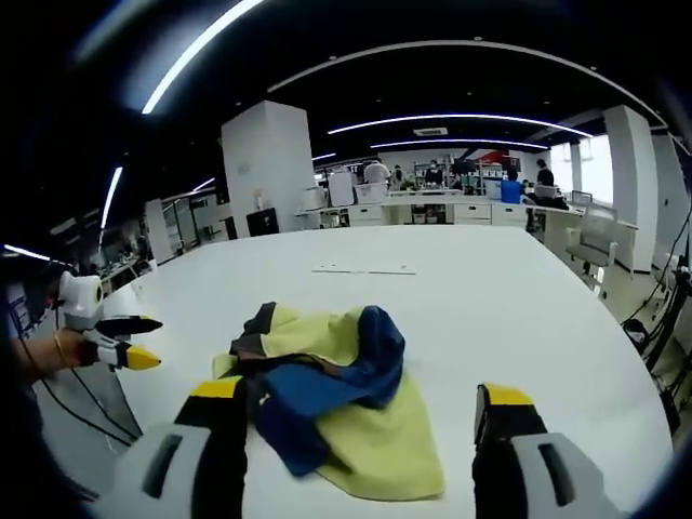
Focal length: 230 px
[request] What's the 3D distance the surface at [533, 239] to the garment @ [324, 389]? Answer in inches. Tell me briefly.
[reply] The real-world distance between the surface at [533, 239] and the garment @ [324, 389] is approximately 33.3 inches.
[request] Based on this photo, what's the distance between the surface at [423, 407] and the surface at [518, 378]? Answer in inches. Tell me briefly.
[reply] Straight-line distance, the surface at [423, 407] to the surface at [518, 378]: 4.9 inches.
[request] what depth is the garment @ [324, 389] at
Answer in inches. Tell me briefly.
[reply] Measured from the camera, the garment @ [324, 389] is 7.7 inches away.
